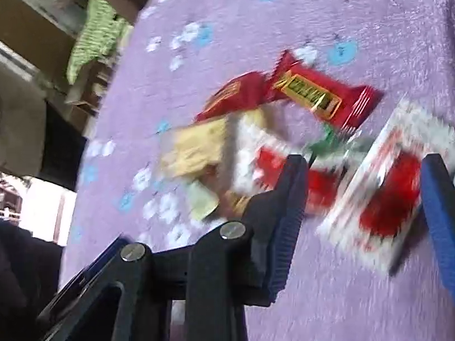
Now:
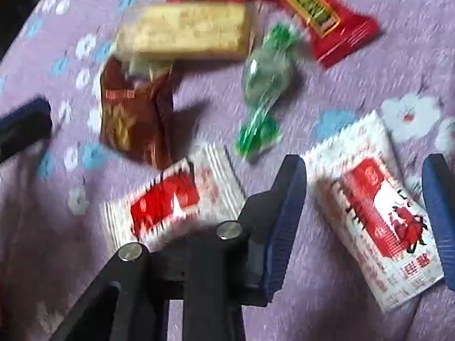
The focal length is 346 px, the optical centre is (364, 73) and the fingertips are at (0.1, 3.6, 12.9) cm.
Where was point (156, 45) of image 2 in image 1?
[197, 165]
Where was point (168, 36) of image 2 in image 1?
[205, 154]
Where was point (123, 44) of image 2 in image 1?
[168, 170]
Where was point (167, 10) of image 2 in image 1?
[197, 131]
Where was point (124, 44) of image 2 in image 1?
[169, 170]
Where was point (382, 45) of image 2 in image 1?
[385, 105]
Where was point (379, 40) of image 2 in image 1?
[381, 101]
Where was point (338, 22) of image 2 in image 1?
[339, 102]
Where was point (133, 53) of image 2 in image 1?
[180, 176]
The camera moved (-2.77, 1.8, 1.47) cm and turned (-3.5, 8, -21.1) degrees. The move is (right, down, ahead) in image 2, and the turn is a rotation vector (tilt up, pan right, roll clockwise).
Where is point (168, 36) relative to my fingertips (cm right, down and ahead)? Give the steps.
Match in image 1: (205, 154)
Lens distortion: too large to triangulate
Estimated depth ≈ 16.2 cm
Right of the camera ≈ -10.4 cm
Down from the camera ≈ -2.0 cm
Offset = (right, down, depth) - fingertips = (-10.4, -2.0, 16.2) - (0.1, 3.6, 12.9) = (-10.5, -5.6, 3.3) cm
Would the fingertips close on that exact spot? no
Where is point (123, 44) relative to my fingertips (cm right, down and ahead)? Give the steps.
Match in image 1: (168, 170)
Lens distortion: too large to triangulate
Estimated depth ≈ 15.8 cm
Right of the camera ≈ -13.5 cm
Down from the camera ≈ -1.6 cm
Offset = (right, down, depth) - fingertips = (-13.5, -1.6, 15.8) - (0.1, 3.6, 12.9) = (-13.6, -5.2, 2.9) cm
Would the fingertips close on that exact spot? no
